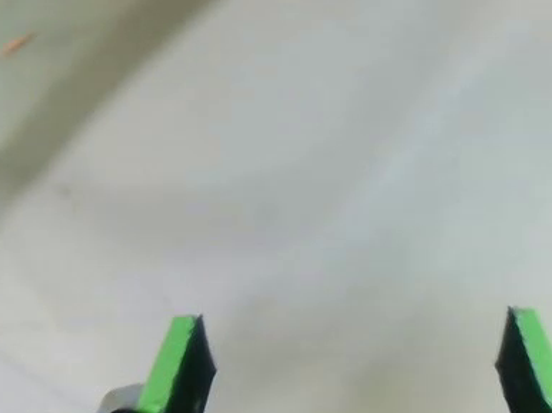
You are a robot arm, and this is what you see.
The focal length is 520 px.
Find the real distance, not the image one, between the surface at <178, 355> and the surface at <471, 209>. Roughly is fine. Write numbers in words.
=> twenty centimetres
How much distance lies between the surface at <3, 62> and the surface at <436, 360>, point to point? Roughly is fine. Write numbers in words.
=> thirty-four centimetres
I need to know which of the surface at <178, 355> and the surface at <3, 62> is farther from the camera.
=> the surface at <3, 62>
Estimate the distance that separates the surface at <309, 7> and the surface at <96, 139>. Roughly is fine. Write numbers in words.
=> fifteen centimetres
